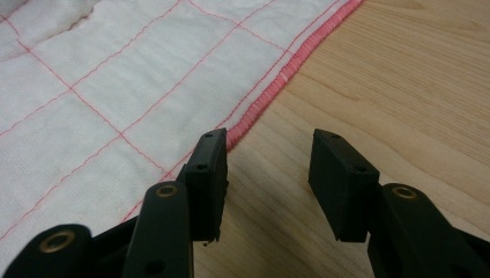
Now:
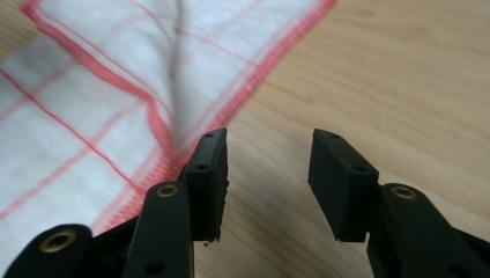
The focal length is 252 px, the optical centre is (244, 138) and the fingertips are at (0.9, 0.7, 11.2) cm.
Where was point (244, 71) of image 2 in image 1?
[280, 60]
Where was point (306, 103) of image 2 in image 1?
[349, 101]
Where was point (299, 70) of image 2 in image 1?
[340, 62]
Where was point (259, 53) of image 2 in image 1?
[295, 42]
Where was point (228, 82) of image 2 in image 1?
[263, 71]
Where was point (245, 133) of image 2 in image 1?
[282, 128]
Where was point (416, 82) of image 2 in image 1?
[470, 83]
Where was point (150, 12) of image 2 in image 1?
out of view
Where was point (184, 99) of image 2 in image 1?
[216, 86]
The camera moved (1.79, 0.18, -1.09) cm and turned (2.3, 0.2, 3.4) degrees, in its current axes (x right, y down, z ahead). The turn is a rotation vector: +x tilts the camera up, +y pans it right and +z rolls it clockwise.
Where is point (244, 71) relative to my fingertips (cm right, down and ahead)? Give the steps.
Same point in image 1: (280, 60)
Lens distortion: small
With the camera's turn undone = (280, 60) rotated by (-2.3, -0.2, -3.4) degrees = (274, 69)
Disparity in x = 274 - 244 = 30 px
Pixels from centre = 274 - 244 = 30 px
Depth = (focal length * move right - pixels from centre * move ahead) / disparity = (252 * 1.79 - 30 * (-1.09)) / 30 = (451.08 - (-32.7)) / 30 = 483.78 / 30 = 16.1 cm
Right of the camera = (x - centre x) * depth / focal length = (244 - 244) * 16.1 / 252 = 0.0 cm
Down from the camera = (y - centre y) * depth / focal length = (71 - 138) * 16.1 / 252 = -4.3 cm
From the fingertips = (right, down, depth) - fingertips = (0.0, -4.3, 16.1) - (0.9, 0.7, 11.2) = (-0.9, -5.0, 4.9) cm
Between the fingers? no
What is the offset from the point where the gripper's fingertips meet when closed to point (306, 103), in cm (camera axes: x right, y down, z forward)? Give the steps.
Same point in image 1: (349, 101)
Lens distortion: small
With the camera's turn undone = (349, 101) rotated by (-2.3, -0.2, -3.4) degrees = (345, 105)
Disparity in x = 345 - 306 = 39 px
Pixels from centre = 345 - 244 = 101 px
Depth = (focal length * move right - pixels from centre * move ahead) / disparity = (252 * 1.79 - 101 * (-1.09)) / 39 = (451.08 - (-110.09)) / 39 = 561.17 / 39 = 14.4 cm
Right of the camera = (x - centre x) * depth / focal length = (306 - 244) * 14.4 / 252 = 3.5 cm
Down from the camera = (y - centre y) * depth / focal length = (103 - 138) * 14.4 / 252 = -2.0 cm
From the fingertips = (right, down, depth) - fingertips = (3.5, -2.0, 14.4) - (0.9, 0.7, 11.2) = (2.6, -2.7, 3.2) cm
Between the fingers? no
